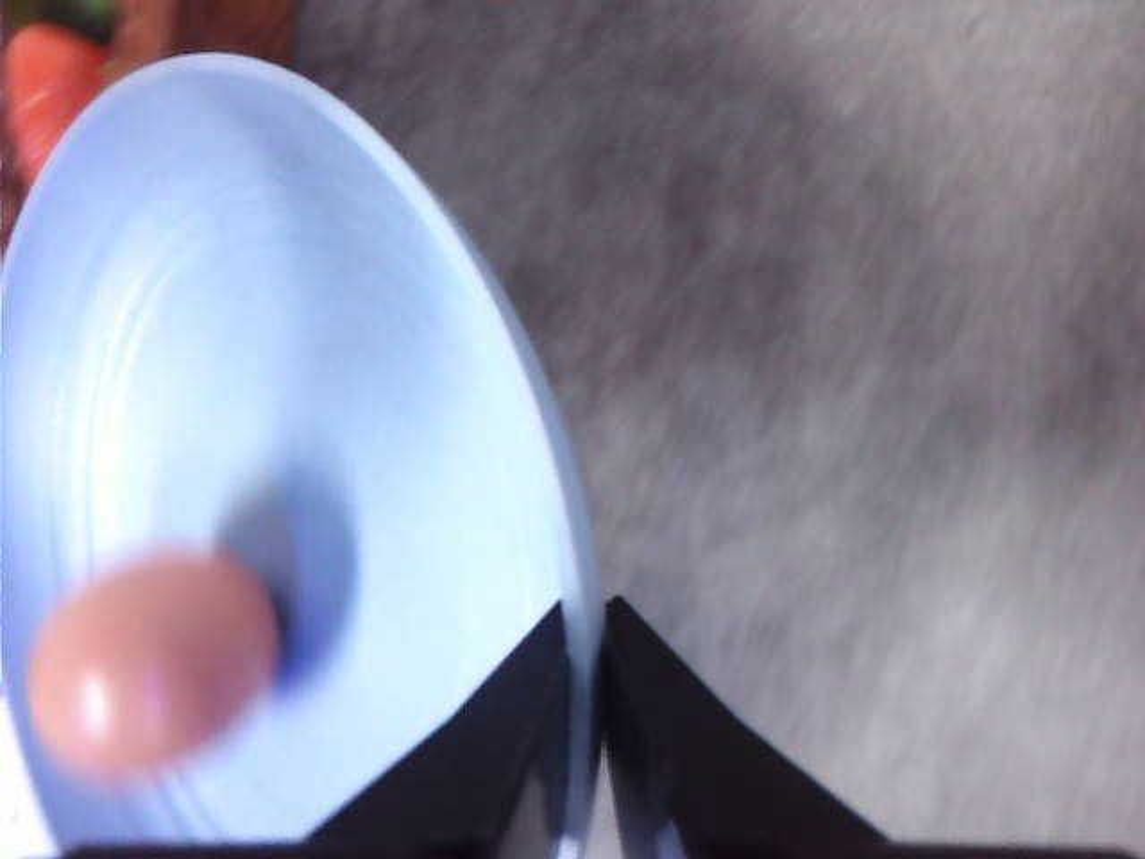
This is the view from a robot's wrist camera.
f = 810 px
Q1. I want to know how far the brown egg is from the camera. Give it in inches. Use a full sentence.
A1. As far as I can tell, the brown egg is 6.1 inches from the camera.

